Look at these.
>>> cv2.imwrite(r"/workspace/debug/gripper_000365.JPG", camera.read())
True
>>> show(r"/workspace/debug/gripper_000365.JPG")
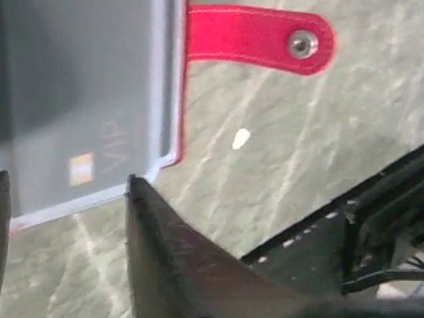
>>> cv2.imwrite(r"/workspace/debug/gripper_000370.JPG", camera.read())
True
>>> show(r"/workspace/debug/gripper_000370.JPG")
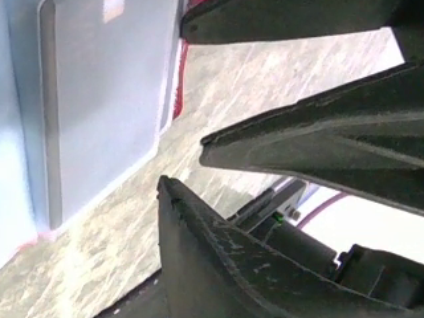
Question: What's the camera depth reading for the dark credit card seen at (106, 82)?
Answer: 6.5 in.

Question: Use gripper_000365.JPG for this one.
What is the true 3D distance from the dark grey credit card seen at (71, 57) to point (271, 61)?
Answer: 3.1 in.

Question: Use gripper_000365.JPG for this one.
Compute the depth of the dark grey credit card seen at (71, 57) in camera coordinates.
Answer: 6.5 in.

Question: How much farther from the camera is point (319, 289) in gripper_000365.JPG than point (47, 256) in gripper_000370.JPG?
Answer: 6.9 in.

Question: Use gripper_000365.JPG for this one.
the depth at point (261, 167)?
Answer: 11.3 in.

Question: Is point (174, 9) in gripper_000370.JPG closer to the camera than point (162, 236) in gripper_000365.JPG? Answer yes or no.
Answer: No.

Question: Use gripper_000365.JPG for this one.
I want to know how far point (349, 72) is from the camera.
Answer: 12.2 in.

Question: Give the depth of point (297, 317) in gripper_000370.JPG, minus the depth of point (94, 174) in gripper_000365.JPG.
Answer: -4.9 in.

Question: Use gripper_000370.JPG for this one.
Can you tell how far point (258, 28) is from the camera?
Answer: 7.7 in.

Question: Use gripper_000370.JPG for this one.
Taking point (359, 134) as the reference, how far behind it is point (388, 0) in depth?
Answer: 1.2 in.

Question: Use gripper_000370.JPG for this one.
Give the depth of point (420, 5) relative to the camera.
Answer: 7.9 in.

